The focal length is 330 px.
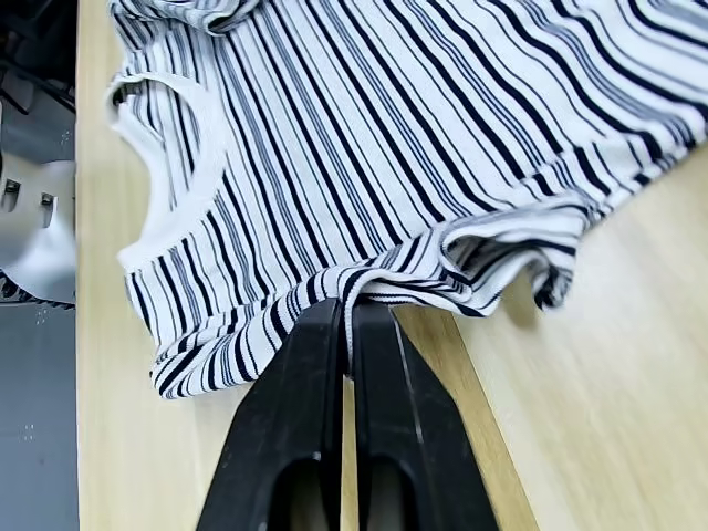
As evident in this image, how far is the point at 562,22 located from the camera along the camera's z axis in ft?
0.47

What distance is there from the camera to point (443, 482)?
51 millimetres

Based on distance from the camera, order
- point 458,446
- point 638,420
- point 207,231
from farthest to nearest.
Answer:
point 207,231 → point 638,420 → point 458,446

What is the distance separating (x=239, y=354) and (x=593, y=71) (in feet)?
0.62

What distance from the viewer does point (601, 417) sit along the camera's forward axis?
0.11m

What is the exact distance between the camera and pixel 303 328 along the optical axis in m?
0.08

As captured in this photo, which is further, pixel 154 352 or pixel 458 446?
pixel 154 352

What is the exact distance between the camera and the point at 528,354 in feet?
0.41

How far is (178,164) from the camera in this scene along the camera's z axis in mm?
219

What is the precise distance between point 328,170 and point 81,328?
207 millimetres

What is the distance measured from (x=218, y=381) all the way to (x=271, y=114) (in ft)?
0.50

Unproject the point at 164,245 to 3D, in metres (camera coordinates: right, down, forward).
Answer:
(-0.112, -0.024, 0.203)

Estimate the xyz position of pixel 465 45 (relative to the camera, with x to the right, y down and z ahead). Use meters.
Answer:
(0.055, -0.115, 0.161)

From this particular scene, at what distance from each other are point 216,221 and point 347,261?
0.291ft

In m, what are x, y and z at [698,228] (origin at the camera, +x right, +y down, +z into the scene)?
(0.118, -0.019, 0.112)

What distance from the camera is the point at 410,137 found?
160 mm

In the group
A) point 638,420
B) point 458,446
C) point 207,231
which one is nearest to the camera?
point 458,446

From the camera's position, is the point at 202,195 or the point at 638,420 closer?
the point at 638,420

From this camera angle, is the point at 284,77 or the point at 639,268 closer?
the point at 639,268

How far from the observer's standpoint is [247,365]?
5.59 inches

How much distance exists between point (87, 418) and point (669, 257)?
1.045 ft

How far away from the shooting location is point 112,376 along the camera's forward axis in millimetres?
217

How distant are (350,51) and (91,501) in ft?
1.03
